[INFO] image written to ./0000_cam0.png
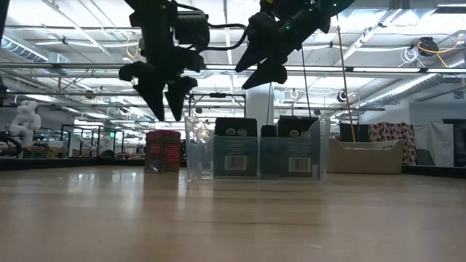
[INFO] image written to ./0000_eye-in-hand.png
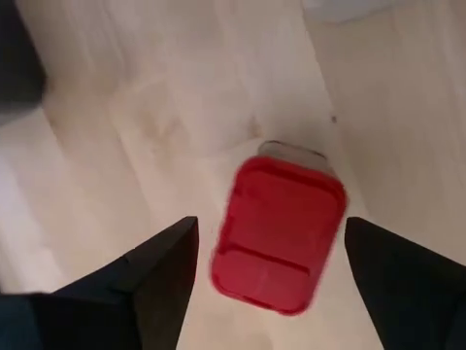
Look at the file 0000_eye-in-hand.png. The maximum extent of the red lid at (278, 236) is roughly 6 cm.
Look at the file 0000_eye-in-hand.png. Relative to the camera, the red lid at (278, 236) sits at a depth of 13 cm.
